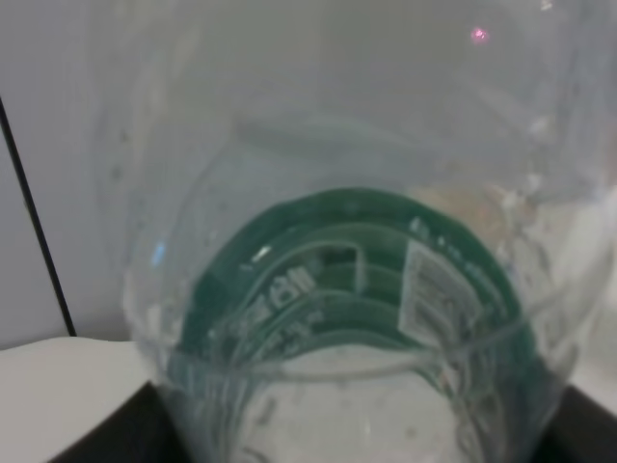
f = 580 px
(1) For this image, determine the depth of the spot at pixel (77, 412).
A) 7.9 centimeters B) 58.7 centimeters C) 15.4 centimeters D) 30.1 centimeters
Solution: D)
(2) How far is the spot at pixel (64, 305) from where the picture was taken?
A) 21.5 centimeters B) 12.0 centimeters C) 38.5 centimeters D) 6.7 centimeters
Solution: C)
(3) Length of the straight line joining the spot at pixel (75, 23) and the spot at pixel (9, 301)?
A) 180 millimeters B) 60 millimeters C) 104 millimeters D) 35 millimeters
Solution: A)
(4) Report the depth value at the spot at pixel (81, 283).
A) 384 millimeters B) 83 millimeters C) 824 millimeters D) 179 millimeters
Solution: A)
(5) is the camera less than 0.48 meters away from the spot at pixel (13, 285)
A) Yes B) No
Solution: A)
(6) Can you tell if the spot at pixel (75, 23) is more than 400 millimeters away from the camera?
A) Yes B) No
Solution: B)
